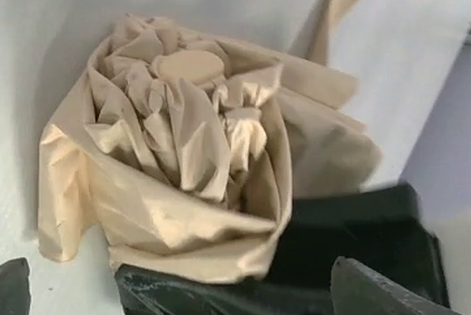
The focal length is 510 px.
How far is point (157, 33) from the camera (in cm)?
18.1
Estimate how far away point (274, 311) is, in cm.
20.1
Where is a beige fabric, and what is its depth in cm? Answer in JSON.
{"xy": [187, 169], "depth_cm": 16.0}
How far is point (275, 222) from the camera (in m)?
0.18
